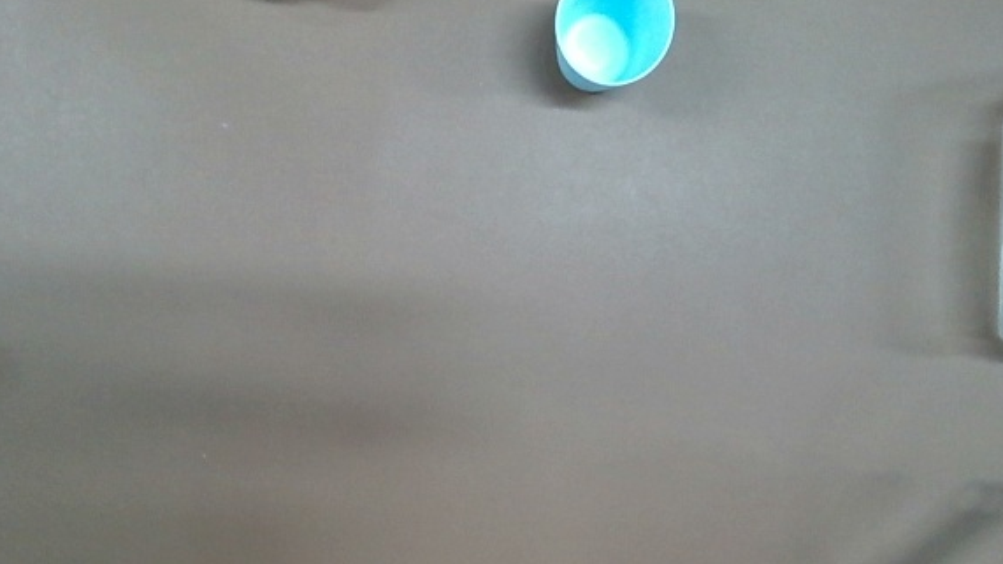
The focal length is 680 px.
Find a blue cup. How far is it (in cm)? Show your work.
Position in the image: (615, 13)
Edges: (555, 25), (673, 25)
Span in pixels = 673 - 555 = 118 px
Physical span ≈ 8.0 cm
Distance from the camera = focal length · physical span / span in pixels = 680 · 8.0 / 118 = 46.1 cm
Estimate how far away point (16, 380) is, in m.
0.57
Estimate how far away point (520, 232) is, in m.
0.54
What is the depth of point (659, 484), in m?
0.58
